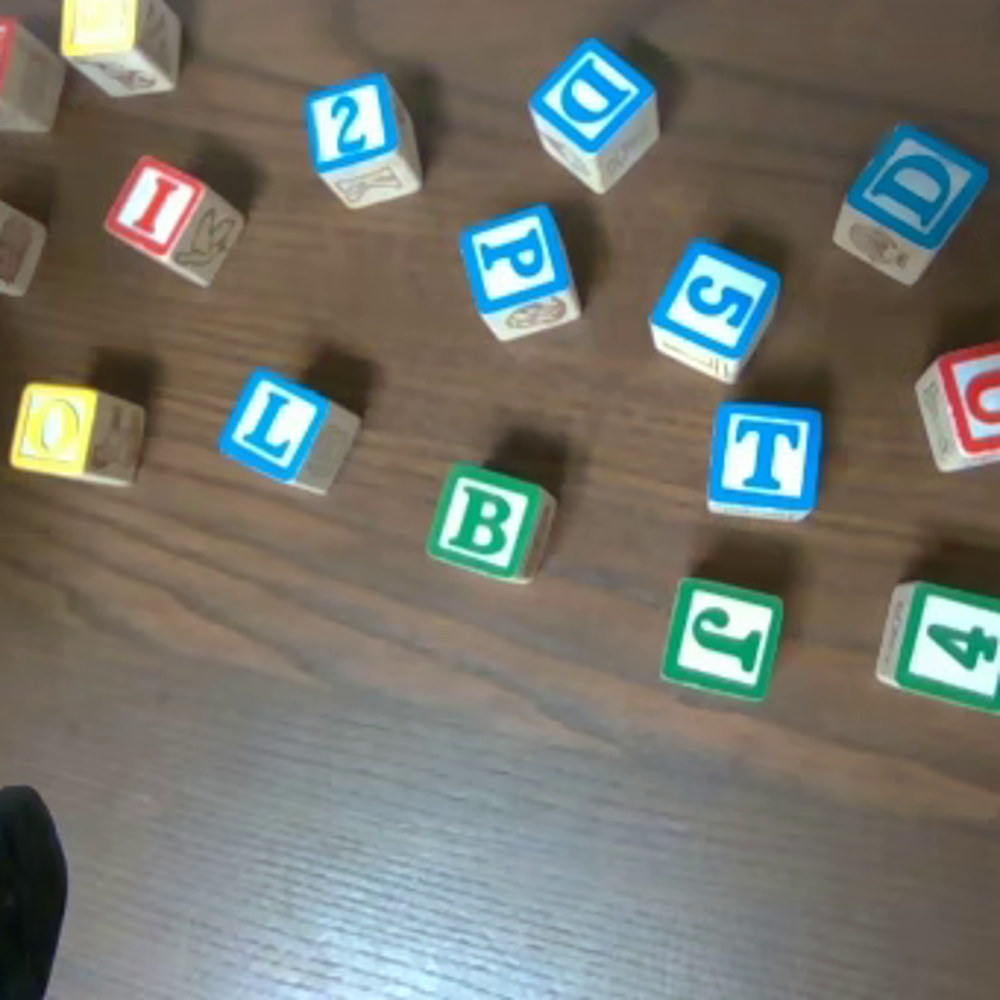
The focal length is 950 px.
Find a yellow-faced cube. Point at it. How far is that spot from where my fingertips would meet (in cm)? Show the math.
Where the fingertips would meet: at (507, 840), depth ~ 9.5 cm
Yellow-faced cube: at (80, 423), depth ~ 32.2 cm
Forward = object depth - fingertip depth = 32.2 - 9.5 = 22.7 cm
Right of the fingertips ~ -14.6 cm
Down from the fingertips ~ -5.8 cm
Total distance = sqrt(forward**2 + right**2 + down**2) = sqrt(22.7**2 + (-14.6)**2 + (-5.8)**2) = 27.6 cm
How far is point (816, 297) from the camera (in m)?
0.309
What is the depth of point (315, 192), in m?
0.350
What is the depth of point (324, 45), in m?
0.357
